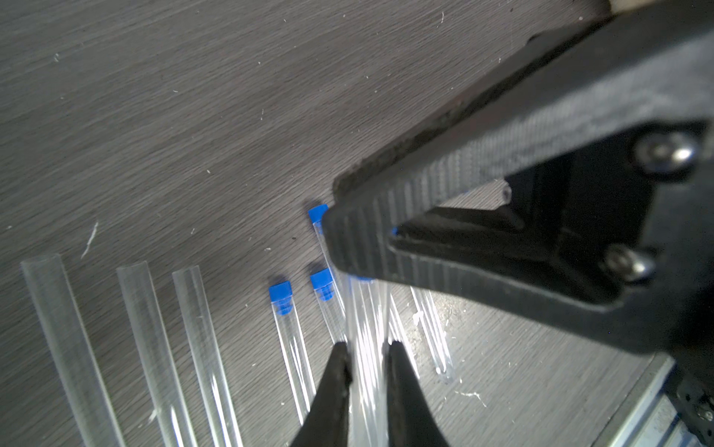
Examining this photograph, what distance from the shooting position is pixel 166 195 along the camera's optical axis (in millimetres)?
179

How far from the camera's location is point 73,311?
6.26 inches

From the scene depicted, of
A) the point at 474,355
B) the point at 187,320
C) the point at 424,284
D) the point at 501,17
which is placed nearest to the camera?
the point at 424,284

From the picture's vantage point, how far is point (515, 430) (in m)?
0.217

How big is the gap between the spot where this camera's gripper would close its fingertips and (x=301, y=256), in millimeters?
111

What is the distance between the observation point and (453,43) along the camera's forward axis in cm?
25.3

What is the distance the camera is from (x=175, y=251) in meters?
0.176

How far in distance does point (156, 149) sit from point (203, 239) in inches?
2.78

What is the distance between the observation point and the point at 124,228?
171mm

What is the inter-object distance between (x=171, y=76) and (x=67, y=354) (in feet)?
0.617

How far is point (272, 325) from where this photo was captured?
0.603ft

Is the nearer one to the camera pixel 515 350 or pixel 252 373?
pixel 252 373

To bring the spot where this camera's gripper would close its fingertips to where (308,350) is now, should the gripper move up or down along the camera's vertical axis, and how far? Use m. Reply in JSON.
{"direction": "down", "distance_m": 0.043}

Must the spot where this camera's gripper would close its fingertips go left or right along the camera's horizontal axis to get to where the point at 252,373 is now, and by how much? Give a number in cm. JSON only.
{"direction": "left", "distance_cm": 7.7}

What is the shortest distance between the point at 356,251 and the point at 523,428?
0.884ft

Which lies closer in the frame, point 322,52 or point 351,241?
point 351,241

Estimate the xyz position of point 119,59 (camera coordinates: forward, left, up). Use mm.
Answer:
(184, 178, 109)

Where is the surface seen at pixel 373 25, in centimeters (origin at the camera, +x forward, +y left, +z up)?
(23.5, -1.3, 16.9)

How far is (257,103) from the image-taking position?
0.662ft

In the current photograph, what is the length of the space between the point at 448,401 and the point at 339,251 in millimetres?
211

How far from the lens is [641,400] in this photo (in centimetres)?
25.0

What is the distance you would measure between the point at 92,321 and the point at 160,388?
5.9 cm

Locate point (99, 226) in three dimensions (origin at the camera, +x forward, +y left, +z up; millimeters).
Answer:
(168, 176, -6)

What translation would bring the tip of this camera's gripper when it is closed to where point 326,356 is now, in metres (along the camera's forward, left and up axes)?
(0.094, 0.026, -0.049)

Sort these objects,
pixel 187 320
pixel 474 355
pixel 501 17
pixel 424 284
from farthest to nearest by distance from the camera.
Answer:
pixel 501 17 > pixel 474 355 > pixel 187 320 > pixel 424 284

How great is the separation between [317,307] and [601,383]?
0.288 metres

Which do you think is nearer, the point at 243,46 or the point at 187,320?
the point at 187,320
